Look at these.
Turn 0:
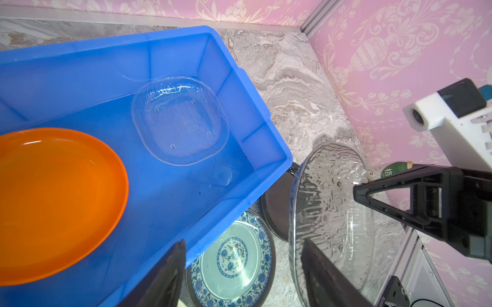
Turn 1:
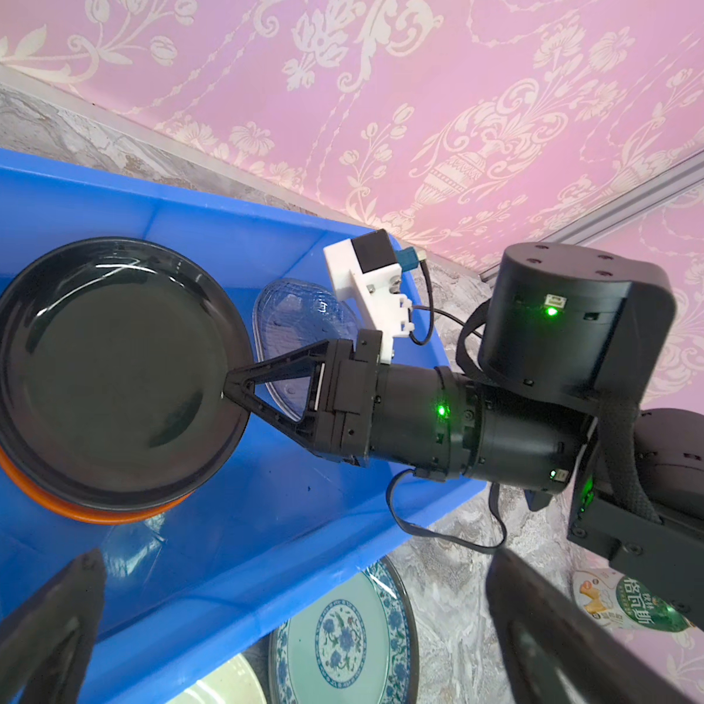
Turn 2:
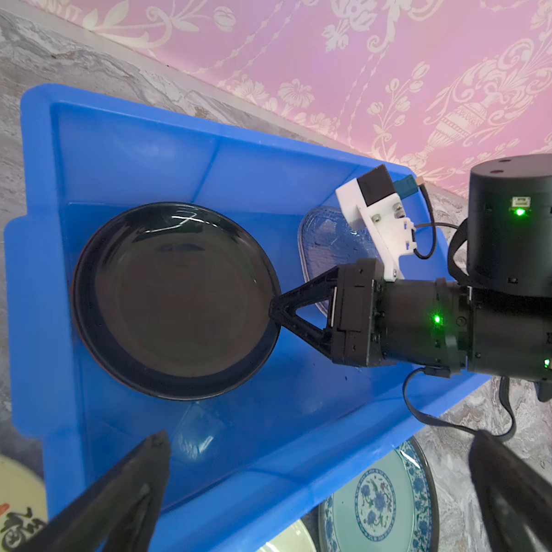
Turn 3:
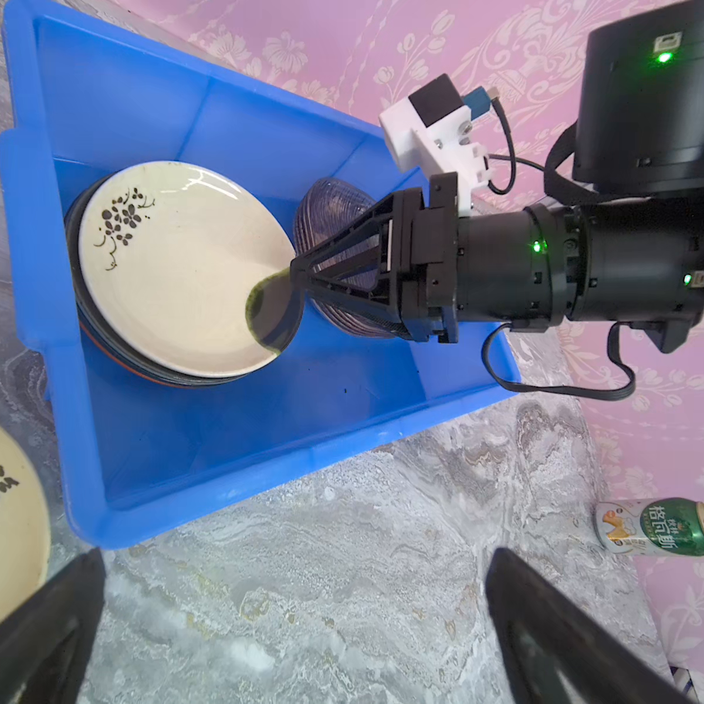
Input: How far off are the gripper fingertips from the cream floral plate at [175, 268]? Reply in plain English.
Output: The cream floral plate at [175, 268] lies roughly 21.5 centimetres from the fingertips.
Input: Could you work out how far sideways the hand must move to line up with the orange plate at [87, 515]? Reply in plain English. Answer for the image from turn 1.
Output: The lateral offset of the orange plate at [87, 515] from the gripper fingertips is 11.2 centimetres left.
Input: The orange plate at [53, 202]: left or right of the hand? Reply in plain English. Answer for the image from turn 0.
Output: The orange plate at [53, 202] lies to the gripper's left.
